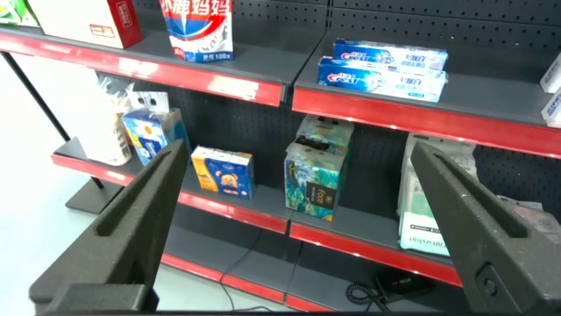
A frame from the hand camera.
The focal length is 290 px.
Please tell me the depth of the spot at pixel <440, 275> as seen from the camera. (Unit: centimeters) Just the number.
67.9
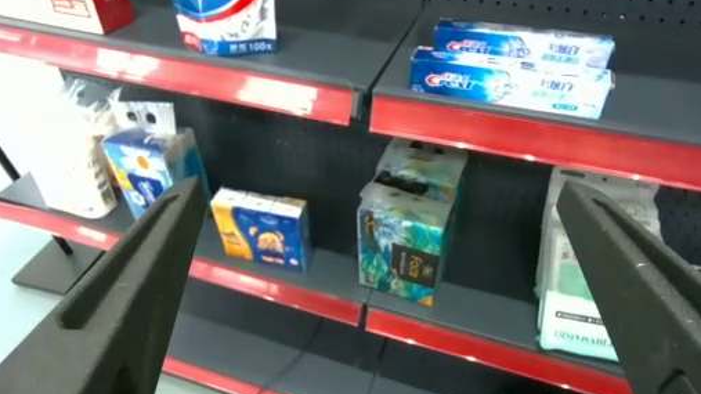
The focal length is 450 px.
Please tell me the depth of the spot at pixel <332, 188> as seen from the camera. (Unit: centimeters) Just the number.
96.8
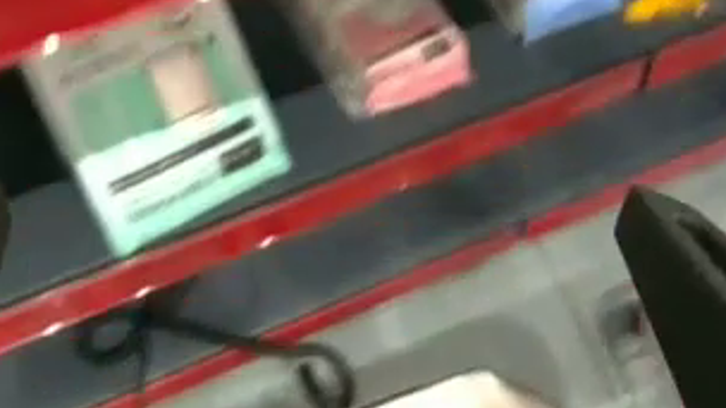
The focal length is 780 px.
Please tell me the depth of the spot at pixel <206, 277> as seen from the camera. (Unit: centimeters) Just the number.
102.9
